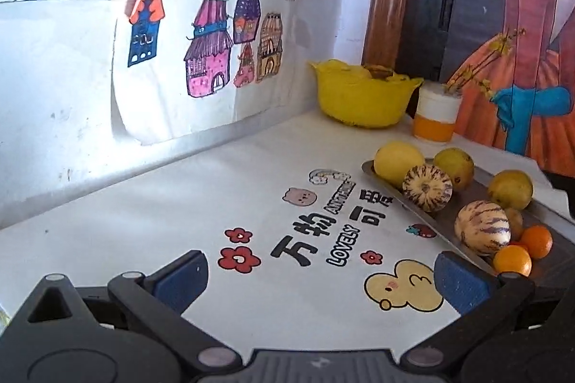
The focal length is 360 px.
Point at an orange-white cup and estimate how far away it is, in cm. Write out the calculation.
Location: (438, 109)
Edges: (429, 140), (443, 85)
Apparent size = √((443 − 429)² + (140 − 85)²) = 57 px
True size ≈ 10.2 cm
Depth = focal length × true size ÷ apparent size = 360 × 10.2 ÷ 57 = 64.4 cm
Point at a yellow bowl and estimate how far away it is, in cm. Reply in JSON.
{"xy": [356, 98], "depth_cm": 59.2}
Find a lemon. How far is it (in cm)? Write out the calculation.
Location: (396, 158)
Edges: (381, 177), (412, 145)
Apparent size = √((412 − 381)² + (177 − 145)²) = 45 px
True size ≈ 5.2 cm
Depth = focal length × true size ÷ apparent size = 360 × 5.2 ÷ 45 = 41.6 cm
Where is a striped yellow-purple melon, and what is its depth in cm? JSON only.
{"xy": [481, 225], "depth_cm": 27.5}
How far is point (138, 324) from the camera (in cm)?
6.9
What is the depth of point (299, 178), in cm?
39.7
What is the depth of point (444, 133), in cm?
61.2
